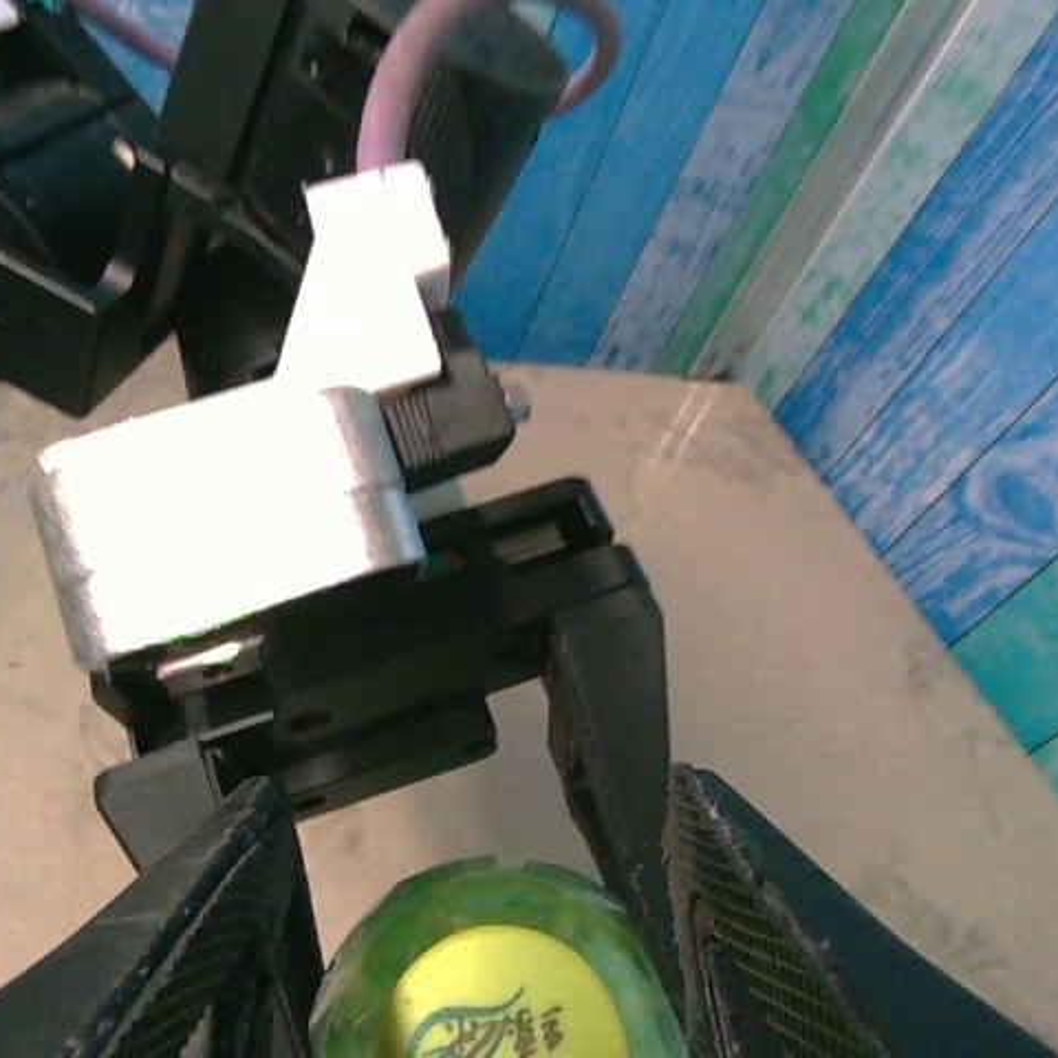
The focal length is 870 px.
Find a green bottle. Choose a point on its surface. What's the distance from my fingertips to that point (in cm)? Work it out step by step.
Where the fingertips would meet: pixel (480, 818), depth ≈ 9.6 cm
Green bottle: pixel (490, 957), depth ≈ 9.9 cm
Ahead = object depth − fingertip depth = 9.9 − 9.6 = 0.3 cm
Right of the fingertips ≈ 0.1 cm
Down from the fingertips ≈ 1.7 cm
Distance = √(ahead² + right² + down²) = √(0.3² + 0.1² + 1.7²) = 1.7 cm
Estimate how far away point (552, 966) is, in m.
0.098
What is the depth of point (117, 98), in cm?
21.7
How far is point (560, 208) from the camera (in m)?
0.731
